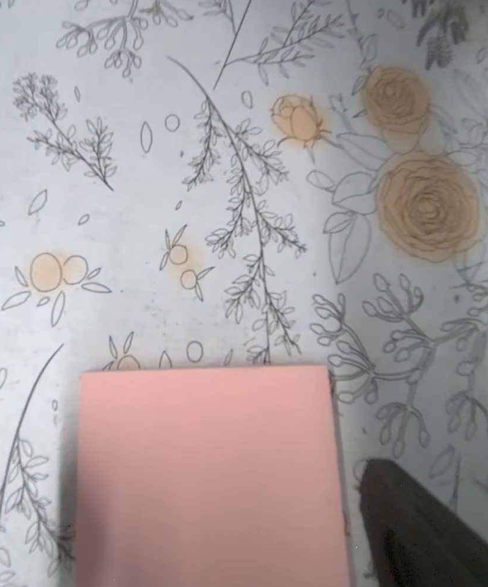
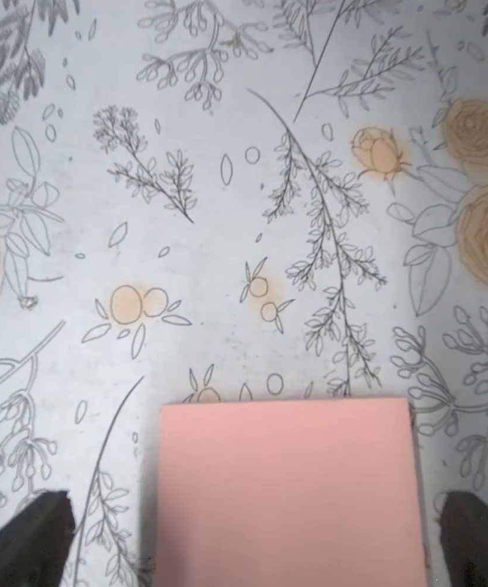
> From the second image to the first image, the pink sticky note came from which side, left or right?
Right
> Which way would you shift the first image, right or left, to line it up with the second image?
Right
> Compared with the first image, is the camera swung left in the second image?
Yes
